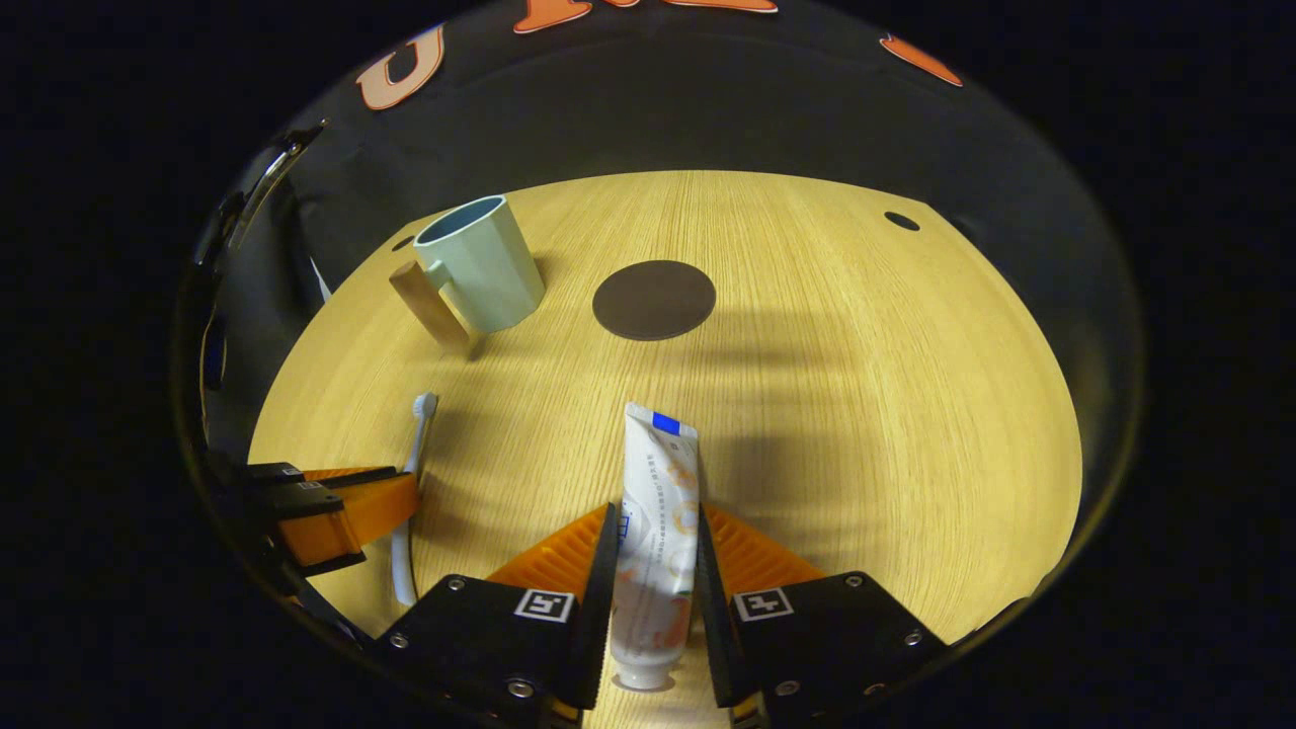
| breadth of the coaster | 9.1 cm. |
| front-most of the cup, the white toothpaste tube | The white toothpaste tube. |
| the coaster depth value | 22.9 cm. |
